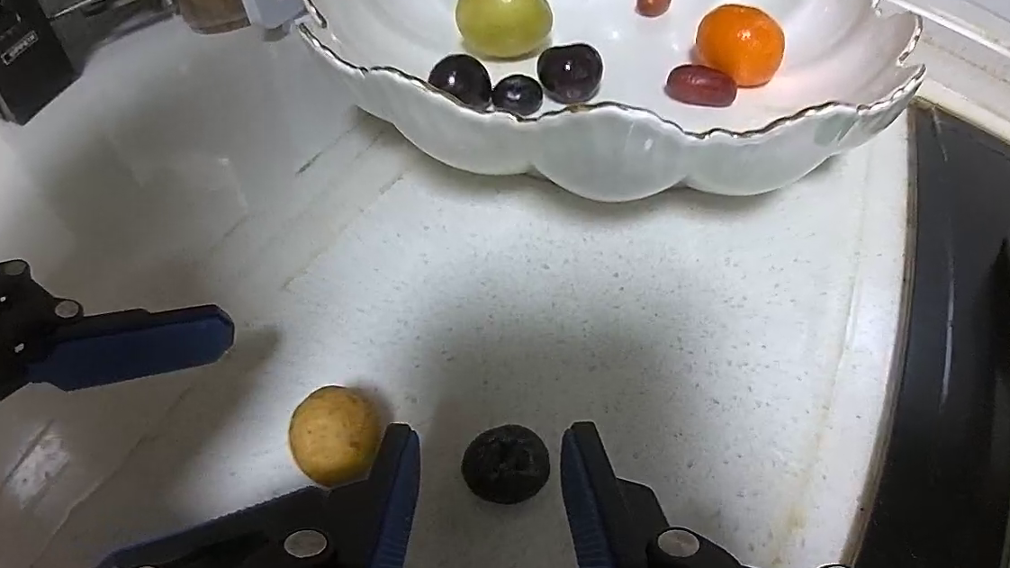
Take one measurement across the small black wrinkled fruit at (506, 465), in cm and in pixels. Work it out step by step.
Actual size ≈ 2.1 cm
Edges: (493, 427), (519, 503)
Apparent size = √((519 - 493)² + (503 - 427)²) = 80 px
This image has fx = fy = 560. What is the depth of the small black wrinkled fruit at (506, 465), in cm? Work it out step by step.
Depth = focal length × actual size / apparent size = 560 × 2.1 / 80 = 14.7 cm
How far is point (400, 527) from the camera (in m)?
0.094
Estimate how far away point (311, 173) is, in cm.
24.1
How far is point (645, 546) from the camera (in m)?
0.079
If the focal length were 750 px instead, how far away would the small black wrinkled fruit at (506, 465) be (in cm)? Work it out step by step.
Depth = focal length × actual size / apparent size = 750 × 2.1 / 80 = 19.7 cm
